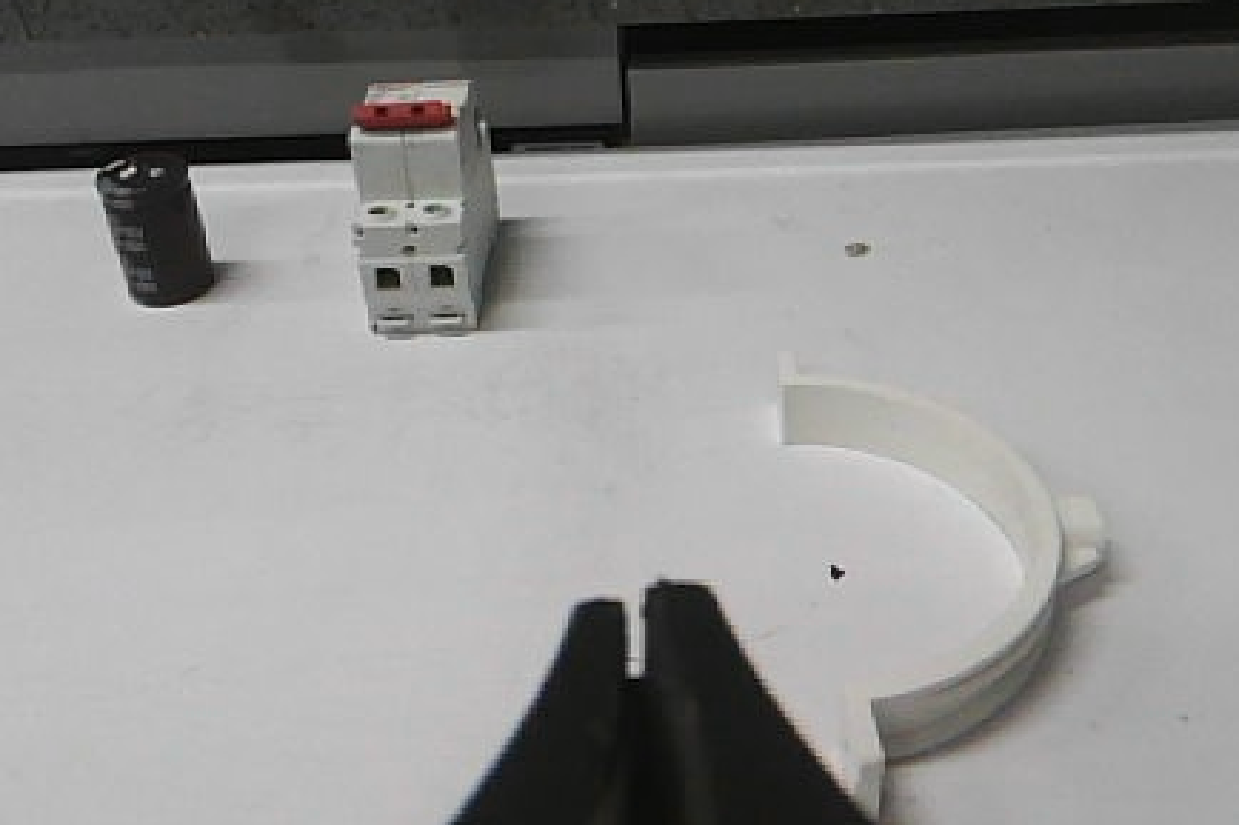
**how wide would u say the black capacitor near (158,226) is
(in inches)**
I'd say 1.2 in.

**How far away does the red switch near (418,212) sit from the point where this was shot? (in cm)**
44.9 cm.

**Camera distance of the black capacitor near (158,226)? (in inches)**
Maybe 18.7 in.

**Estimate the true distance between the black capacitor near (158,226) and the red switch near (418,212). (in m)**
It's about 0.095 m.

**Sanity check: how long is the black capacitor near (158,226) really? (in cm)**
I'd guess 5.3 cm.

